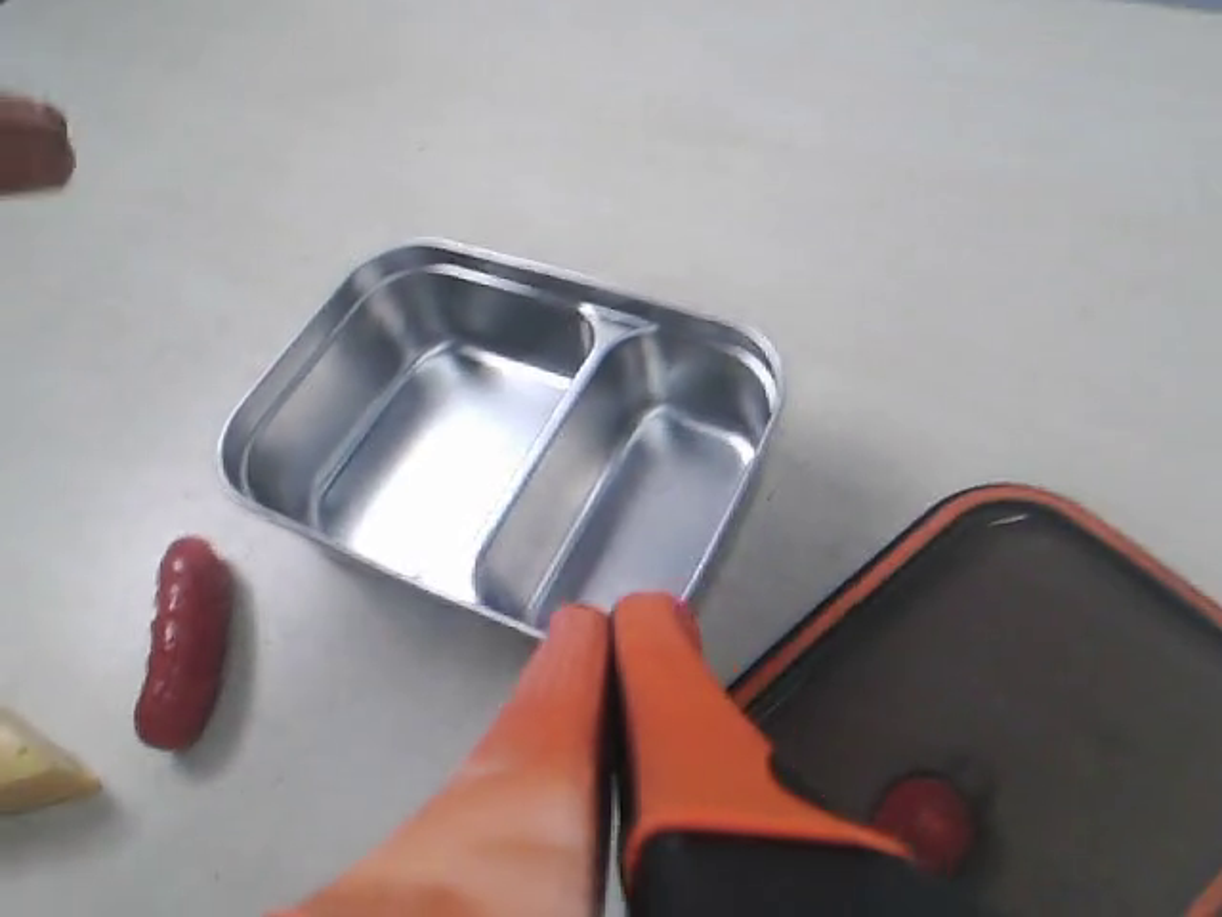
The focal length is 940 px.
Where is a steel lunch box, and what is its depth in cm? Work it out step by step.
Pixel: (508, 432)
Opposite edges: (442, 596), (551, 270)
Apparent size = sqrt((551 - 442)^2 + (596 - 270)^2) = 344 px
Physical size ≈ 15.1 cm
Distance from the camera = focal length * physical size / apparent size = 940 * 15.1 / 344 = 41.3 cm
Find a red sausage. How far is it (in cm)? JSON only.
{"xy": [184, 637], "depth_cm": 39.3}
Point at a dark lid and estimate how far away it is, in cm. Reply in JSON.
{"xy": [1014, 667], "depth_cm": 34.5}
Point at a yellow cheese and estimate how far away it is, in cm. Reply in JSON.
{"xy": [35, 763], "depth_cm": 37.1}
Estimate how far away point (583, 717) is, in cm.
8.8
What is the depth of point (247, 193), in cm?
59.6
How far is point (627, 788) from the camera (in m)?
0.100
